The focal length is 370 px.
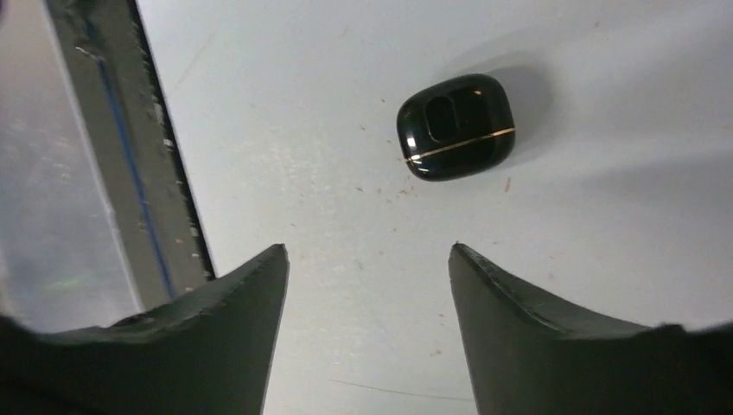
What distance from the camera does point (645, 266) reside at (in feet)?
0.523

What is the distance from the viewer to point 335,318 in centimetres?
25.5

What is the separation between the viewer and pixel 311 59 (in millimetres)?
219

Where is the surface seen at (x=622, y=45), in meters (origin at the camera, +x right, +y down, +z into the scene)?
(0.101, -0.065, 0.147)

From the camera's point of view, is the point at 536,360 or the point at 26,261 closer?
the point at 536,360

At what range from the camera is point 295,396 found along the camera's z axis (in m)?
0.296

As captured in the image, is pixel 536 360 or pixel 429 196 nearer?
pixel 536 360

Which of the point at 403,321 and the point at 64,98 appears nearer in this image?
the point at 403,321

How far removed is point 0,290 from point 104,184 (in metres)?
0.435

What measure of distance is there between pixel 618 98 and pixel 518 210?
0.062 metres

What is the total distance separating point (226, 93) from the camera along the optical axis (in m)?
0.259

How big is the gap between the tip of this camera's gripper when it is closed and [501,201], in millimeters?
77

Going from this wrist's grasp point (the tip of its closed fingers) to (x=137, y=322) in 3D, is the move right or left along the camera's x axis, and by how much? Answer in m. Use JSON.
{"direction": "left", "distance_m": 0.046}

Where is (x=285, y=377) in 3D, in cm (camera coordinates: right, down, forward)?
(-6.7, 13.4, 29.6)

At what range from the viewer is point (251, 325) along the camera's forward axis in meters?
0.103

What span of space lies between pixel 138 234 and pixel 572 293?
0.359 metres

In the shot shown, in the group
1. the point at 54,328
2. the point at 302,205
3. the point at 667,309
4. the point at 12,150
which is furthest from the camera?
the point at 54,328

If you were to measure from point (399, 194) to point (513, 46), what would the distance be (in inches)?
3.61

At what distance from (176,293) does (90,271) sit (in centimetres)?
16.3

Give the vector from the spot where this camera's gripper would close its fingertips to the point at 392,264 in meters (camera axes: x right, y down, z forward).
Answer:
(0.014, 0.016, 0.073)

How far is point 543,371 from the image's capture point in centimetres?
7.0

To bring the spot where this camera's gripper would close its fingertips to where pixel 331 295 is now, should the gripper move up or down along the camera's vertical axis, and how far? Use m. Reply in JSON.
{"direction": "down", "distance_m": 0.041}

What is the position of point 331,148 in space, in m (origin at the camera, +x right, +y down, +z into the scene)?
(-0.023, -0.037, 0.226)

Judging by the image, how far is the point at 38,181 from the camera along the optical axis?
0.436 meters

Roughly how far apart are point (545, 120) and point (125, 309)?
44.0cm

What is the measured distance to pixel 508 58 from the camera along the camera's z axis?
168mm

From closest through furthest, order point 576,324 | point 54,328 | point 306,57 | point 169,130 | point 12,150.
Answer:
point 576,324 → point 306,57 → point 169,130 → point 12,150 → point 54,328
